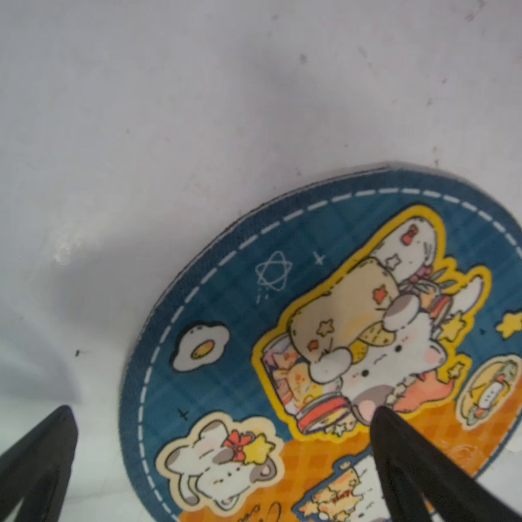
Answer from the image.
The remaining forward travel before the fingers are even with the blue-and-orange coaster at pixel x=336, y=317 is 2.0 centimetres.
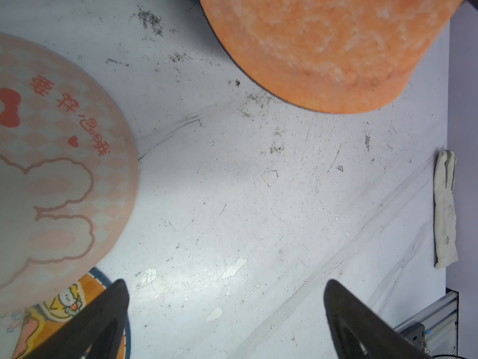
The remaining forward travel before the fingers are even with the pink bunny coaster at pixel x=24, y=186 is 6.4 centimetres.
